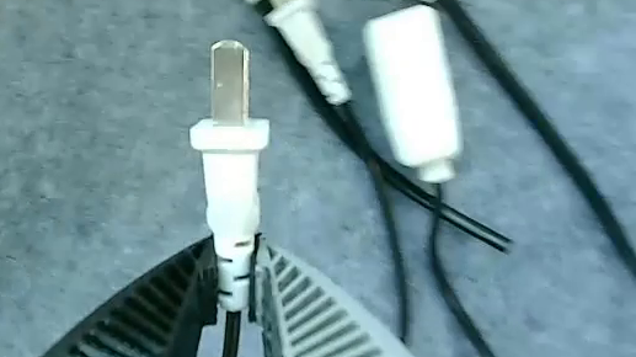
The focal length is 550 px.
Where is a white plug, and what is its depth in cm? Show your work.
Position in the image: (405, 46)
Endpoints: (397, 11), (433, 182)
Span in the image = √((433 − 397)² + (182 − 11)²) = 175 px
Actual span ≈ 5.6 cm
Depth = focal length × actual span / span in the image = 550 × 5.6 / 175 = 17.6 cm
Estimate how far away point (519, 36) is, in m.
0.192
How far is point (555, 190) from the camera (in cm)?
19.5
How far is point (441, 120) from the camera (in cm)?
17.5
